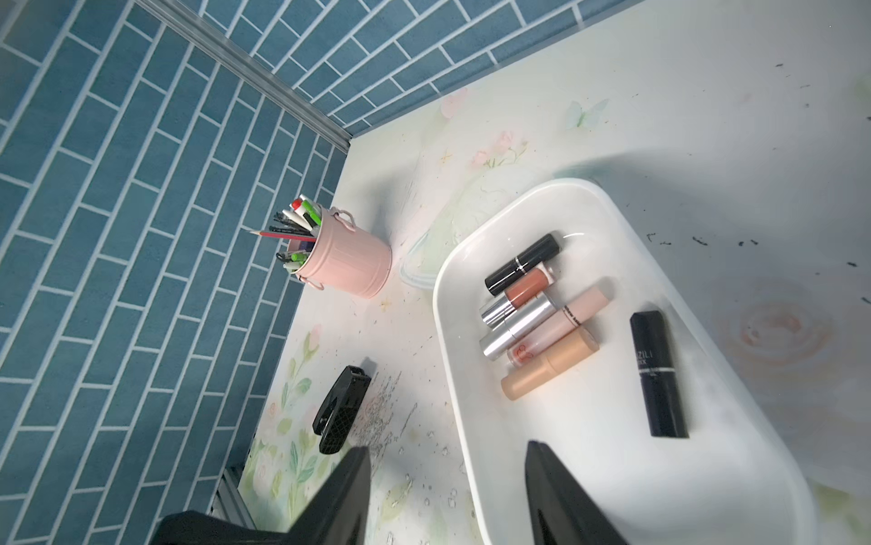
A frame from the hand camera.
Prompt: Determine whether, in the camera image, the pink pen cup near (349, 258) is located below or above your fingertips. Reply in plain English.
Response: In the camera image, the pink pen cup near (349, 258) is above the fingertips.

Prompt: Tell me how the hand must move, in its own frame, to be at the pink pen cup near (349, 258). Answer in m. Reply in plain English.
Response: You'd move 0.126 metres left, 0.071 metres down and 0.322 metres forward.

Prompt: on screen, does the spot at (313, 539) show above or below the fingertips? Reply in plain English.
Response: The spot at (313, 539) appears below the fingertips in the 2D image.

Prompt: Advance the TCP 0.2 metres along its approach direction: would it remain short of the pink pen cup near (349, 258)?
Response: Yes.

